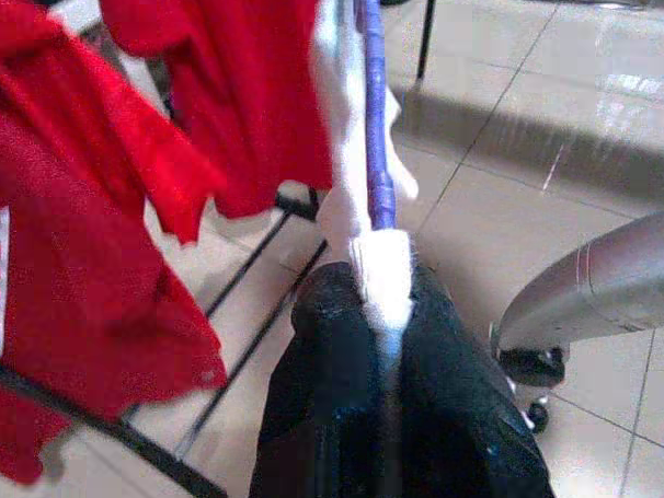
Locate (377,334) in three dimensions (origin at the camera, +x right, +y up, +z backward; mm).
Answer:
(7, -13, -69)

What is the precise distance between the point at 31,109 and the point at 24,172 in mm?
62

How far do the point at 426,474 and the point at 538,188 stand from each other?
125.1cm

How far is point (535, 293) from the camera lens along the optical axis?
528 millimetres

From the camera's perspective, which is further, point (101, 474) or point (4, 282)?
point (101, 474)

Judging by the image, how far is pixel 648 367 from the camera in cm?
87.9

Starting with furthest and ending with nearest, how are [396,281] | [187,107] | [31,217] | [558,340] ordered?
[187,107], [558,340], [31,217], [396,281]

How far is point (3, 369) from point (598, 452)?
950 mm

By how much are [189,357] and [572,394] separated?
72.7 cm

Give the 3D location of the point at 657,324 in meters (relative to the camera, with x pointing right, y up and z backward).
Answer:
(0.315, -0.073, -0.423)

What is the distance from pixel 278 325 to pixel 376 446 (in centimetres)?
95.3

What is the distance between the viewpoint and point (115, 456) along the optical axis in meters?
0.865

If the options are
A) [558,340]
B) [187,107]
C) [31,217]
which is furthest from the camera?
[187,107]

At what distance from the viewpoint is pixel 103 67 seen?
0.381 metres

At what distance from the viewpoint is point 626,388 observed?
0.860m

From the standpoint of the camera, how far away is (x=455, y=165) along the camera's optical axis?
4.120 feet

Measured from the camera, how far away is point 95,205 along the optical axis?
41.6 cm

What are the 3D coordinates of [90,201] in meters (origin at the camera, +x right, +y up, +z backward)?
(-0.223, 0.044, -0.410)

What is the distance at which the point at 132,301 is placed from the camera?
49.2 cm

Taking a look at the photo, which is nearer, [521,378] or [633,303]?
[633,303]

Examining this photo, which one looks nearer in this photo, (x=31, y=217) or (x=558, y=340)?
(x=31, y=217)

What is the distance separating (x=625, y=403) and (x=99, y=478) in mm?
1021

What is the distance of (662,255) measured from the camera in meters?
0.370
